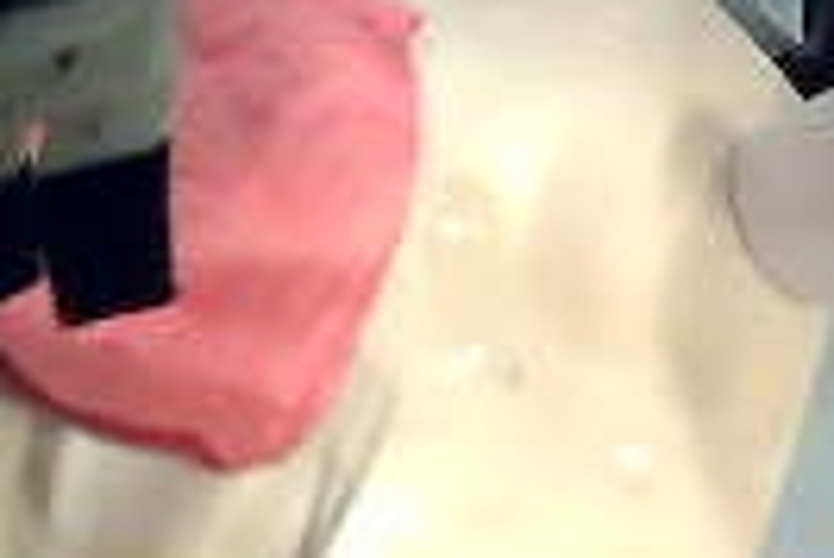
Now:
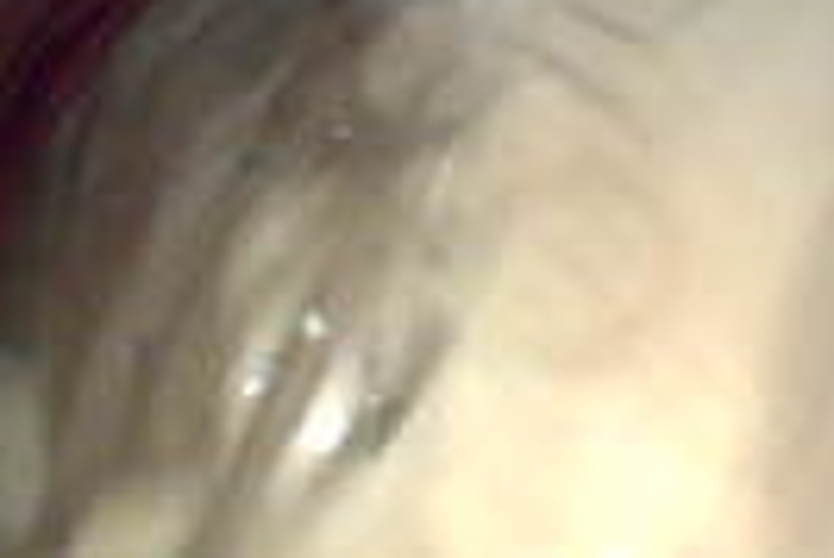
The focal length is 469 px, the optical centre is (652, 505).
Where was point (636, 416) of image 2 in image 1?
[610, 370]
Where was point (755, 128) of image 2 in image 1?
[626, 248]
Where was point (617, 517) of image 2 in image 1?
[613, 415]
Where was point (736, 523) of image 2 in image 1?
[674, 419]
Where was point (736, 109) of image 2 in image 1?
[616, 244]
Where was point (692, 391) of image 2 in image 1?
[631, 357]
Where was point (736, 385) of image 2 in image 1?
[650, 352]
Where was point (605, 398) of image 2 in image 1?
[596, 364]
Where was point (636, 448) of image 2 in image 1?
[613, 384]
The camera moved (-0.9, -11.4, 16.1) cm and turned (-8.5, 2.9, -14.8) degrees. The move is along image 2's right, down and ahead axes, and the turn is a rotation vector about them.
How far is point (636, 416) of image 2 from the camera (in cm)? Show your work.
Match in image 1: (610, 370)
Lens distortion: small
With the camera's turn undone = (610, 370) rotated by (8.5, -2.9, 14.8) degrees = (631, 281)
Disparity in y = 281 - 416 = -135 px
Pixels from centre = 281 - 505 = -224 px
Depth = (focal length * move down - pixels from centre * move ahead) / disparity = (469 * (-11.4) - (-224) * 16.1) / (-135) = (-5346.6 - (-3606.4)) / (-135) = -1740.2 / (-135) = 12.9 cm
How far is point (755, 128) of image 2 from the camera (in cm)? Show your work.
Match in image 1: (626, 248)
Lens distortion: too large to triangulate
Depth by eye ≈ 10.3 cm
